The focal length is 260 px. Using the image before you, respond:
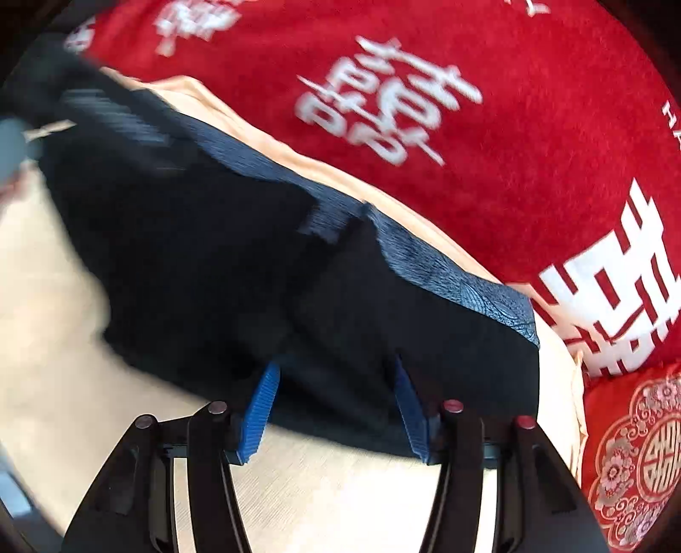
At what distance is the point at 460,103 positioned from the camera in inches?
6.82

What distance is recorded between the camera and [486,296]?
18.0 centimetres

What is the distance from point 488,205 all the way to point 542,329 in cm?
20.1

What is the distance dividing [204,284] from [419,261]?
0.475 feet

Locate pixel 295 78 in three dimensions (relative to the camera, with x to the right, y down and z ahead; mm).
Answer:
(-45, -239, 225)

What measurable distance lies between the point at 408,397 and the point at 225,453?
6.9 centimetres

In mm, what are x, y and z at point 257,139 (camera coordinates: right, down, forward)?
(-95, -183, 276)

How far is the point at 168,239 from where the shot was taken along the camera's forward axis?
0.15 metres

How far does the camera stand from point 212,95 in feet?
0.85

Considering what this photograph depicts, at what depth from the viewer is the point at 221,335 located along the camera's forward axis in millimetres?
135

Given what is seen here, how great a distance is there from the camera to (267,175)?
0.22 meters

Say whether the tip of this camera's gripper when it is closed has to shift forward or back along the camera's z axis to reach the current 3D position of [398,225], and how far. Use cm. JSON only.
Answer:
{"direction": "forward", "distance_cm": 6.5}

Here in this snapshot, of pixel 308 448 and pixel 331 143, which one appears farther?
pixel 331 143

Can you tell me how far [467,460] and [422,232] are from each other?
9.81 inches

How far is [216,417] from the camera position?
0.230ft

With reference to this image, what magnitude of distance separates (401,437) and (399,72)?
0.997 ft

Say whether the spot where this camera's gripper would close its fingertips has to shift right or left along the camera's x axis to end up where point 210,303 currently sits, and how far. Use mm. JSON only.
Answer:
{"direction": "left", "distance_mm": 73}

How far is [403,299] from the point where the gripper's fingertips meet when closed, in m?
0.06

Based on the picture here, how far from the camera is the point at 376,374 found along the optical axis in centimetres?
12.8

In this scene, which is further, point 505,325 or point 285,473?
point 505,325

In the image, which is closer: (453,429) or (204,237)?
(453,429)

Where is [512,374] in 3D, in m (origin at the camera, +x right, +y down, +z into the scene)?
(0.138, 0.067, 0.160)

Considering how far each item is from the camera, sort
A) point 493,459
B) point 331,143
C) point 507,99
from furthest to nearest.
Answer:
point 331,143, point 507,99, point 493,459

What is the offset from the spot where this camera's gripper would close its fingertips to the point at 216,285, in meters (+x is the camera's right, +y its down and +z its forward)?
(-0.072, -0.038, 0.018)

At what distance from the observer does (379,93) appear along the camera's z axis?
0.655 feet

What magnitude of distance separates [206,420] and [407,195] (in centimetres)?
26.9

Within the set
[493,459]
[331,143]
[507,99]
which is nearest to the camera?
[493,459]
